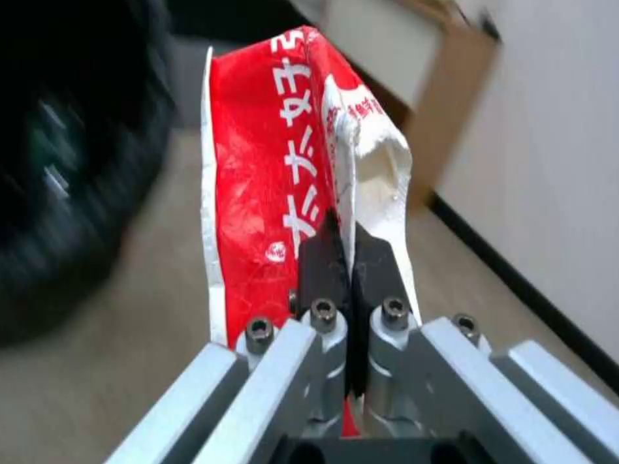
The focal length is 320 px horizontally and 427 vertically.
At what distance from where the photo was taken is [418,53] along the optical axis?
2.458 feet

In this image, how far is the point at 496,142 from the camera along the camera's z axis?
944mm

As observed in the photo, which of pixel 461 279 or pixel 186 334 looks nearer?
pixel 186 334

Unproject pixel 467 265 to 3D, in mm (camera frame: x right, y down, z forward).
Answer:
(485, 77, 969)

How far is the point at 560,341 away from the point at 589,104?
47.4 centimetres

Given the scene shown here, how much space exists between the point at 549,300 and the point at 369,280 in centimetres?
104.1

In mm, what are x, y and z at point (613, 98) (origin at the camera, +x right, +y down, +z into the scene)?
(716, -237, 746)

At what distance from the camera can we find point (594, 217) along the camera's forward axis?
2.616ft

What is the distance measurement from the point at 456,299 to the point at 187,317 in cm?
66.8

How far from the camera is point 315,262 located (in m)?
0.112

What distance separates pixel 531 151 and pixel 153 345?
3.265 feet

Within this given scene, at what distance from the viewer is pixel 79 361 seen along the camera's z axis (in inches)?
17.77

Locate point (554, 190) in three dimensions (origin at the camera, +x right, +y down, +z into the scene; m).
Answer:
(0.664, -0.083, 0.852)

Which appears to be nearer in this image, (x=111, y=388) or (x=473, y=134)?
(x=111, y=388)

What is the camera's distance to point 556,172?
33.21 inches

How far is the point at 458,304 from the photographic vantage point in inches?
32.58

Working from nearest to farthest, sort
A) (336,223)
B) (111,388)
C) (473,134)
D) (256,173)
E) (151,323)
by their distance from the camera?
(336,223) → (256,173) → (111,388) → (151,323) → (473,134)

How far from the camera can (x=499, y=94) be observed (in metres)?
0.920

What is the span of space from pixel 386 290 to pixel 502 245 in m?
1.039

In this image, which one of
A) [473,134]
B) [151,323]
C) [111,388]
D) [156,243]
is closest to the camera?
[111,388]

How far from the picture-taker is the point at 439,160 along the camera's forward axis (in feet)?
3.293

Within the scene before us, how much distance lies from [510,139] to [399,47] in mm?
409

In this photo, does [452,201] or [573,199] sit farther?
[452,201]
